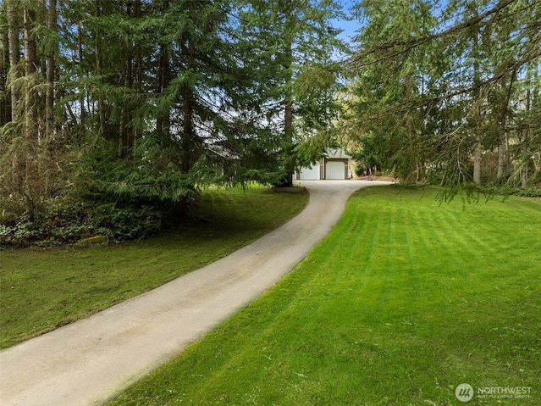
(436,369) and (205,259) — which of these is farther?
(205,259)

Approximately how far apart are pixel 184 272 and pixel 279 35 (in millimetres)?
8389

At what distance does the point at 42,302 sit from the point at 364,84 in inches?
253

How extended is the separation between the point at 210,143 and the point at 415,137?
23.1 feet

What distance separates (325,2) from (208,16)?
5.50 metres

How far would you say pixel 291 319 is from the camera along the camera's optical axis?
14.4 feet

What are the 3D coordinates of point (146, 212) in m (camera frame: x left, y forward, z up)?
(3.87, 9.42, -0.29)

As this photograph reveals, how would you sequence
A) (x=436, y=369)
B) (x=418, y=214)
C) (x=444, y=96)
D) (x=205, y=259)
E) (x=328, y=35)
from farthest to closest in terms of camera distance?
(x=328, y=35) → (x=418, y=214) → (x=205, y=259) → (x=444, y=96) → (x=436, y=369)

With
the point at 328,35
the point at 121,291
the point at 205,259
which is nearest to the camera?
the point at 121,291

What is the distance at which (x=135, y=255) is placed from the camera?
765cm

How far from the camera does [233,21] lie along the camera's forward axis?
31.8 ft

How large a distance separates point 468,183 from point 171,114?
343 inches

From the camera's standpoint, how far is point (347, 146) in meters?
4.63

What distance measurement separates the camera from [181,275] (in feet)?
20.9

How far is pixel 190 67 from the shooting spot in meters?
9.43

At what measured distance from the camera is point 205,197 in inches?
620

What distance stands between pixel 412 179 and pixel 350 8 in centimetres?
290

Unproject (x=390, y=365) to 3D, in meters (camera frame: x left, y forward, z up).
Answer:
(-1.29, 3.23, -1.75)

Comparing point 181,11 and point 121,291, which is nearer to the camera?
point 121,291

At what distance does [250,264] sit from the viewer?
7.20m

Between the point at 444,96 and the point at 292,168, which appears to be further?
the point at 292,168

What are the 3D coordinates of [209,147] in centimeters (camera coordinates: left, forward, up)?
(199, 985, 180)

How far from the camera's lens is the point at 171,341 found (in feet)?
12.7
